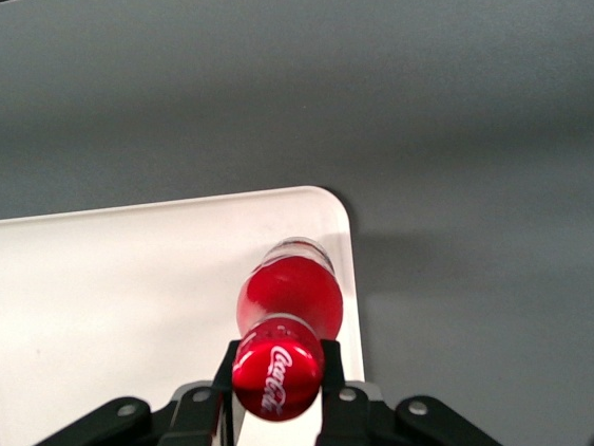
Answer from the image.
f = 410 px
* **closer to viewer pixel (337, 315) vs pixel (208, 430):** Pixel (208, 430)
* **distance from camera to the cream-white tray at pixel (99, 309):** 373mm
